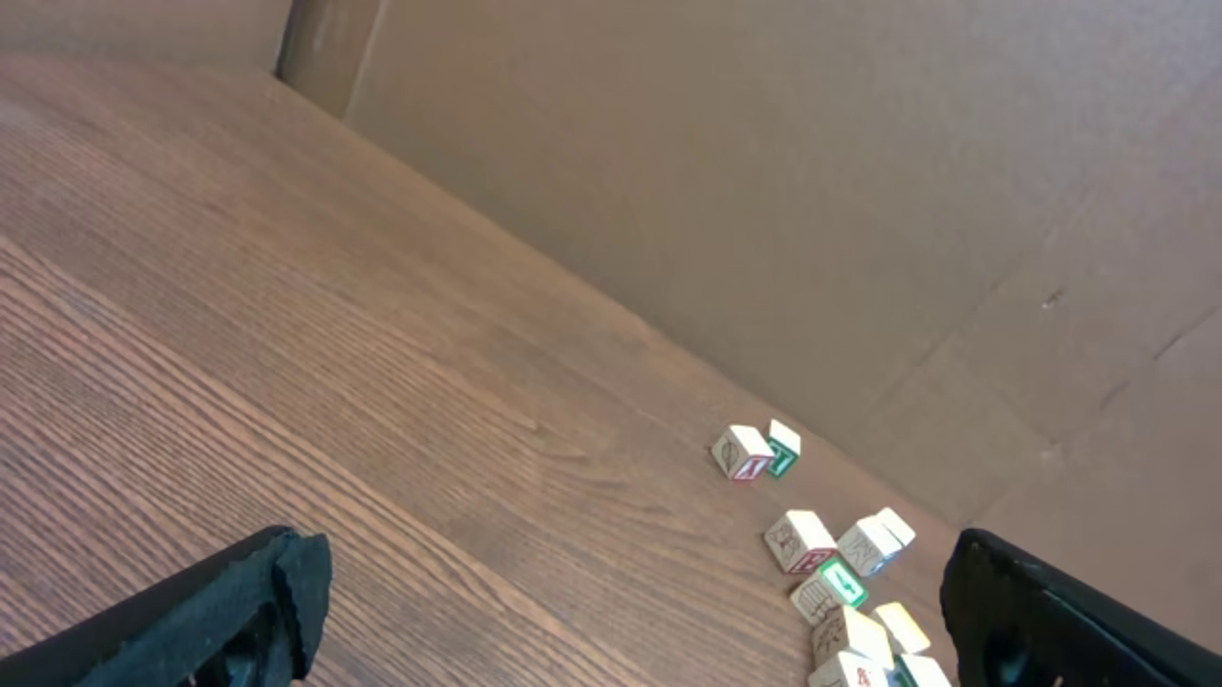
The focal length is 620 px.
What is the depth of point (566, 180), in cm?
63.8
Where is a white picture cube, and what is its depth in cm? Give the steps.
Position in the image: (850, 632)
Edge pixels: (812, 634), (886, 640)
Size in pixels = √((886 - 812)² + (640 - 634)²) = 74 px
Actual size ≈ 4.1 cm
Depth = focal length × actual size / size in pixels = 620 × 4.1 / 74 = 34.4 cm
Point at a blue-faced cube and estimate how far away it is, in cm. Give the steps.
Position in the image: (783, 437)
Edge pixels: (784, 424), (784, 474)
Size in pixels = 474 - 424 = 50 px
Actual size ≈ 4.1 cm
Depth = focal length × actual size / size in pixels = 620 × 4.1 / 50 = 50.8 cm
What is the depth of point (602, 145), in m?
0.615
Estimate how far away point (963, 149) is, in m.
0.517
